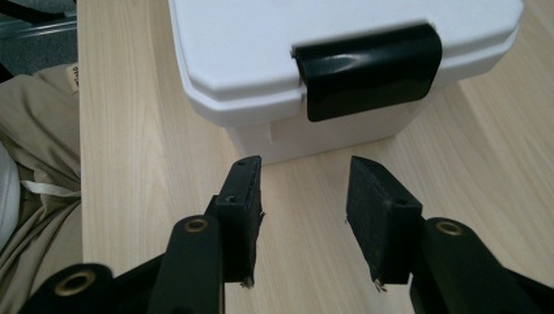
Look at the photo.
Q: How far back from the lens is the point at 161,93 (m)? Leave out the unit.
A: 0.29
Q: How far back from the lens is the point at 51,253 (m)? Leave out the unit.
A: 0.33
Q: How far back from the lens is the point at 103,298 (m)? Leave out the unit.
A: 0.05
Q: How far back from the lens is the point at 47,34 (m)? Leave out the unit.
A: 1.11
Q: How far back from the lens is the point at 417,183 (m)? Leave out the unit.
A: 0.26
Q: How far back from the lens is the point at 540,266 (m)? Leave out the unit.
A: 0.24
